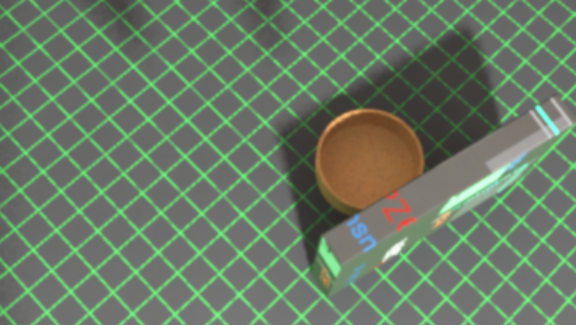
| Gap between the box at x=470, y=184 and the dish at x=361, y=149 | 5 millimeters |
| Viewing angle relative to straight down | 21 deg |
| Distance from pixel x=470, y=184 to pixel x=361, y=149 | 106 millimeters |
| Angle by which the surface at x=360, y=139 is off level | 0 deg |
